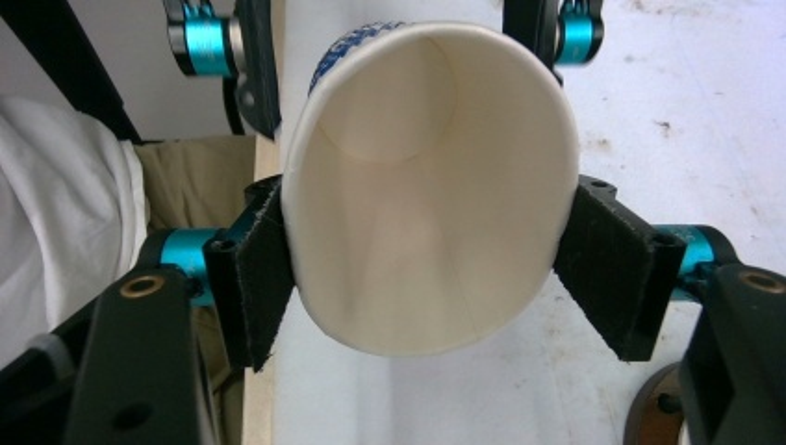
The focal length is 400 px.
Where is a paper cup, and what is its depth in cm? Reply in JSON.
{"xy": [432, 171], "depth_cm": 15.6}
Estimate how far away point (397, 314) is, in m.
0.112
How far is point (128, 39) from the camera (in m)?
1.138
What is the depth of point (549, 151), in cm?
9.9
